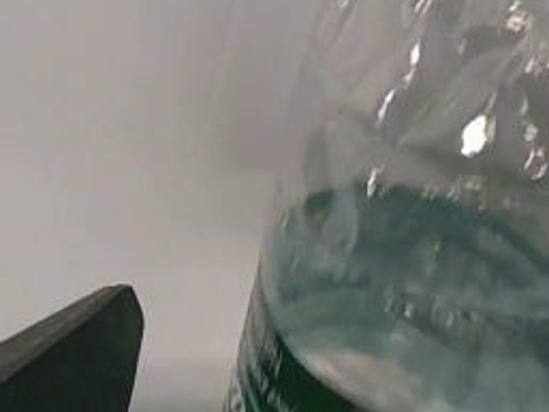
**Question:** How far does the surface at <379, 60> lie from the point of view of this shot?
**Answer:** The surface at <379, 60> lies at roughly 123 mm from the camera.

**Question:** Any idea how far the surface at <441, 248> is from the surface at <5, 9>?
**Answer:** The surface at <5, 9> lies at a distance from the surface at <441, 248> of about 75 mm.

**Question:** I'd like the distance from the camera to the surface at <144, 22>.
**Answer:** The surface at <144, 22> has a depth from the camera of 136 mm.

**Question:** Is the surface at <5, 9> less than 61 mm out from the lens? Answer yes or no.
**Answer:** No

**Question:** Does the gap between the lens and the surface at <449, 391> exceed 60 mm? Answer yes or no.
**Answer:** Yes

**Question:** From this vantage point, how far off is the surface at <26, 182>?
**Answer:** The estimated depth of the surface at <26, 182> from the camera is 167 mm.

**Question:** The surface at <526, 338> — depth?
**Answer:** From the lens, the surface at <526, 338> is about 117 mm away.

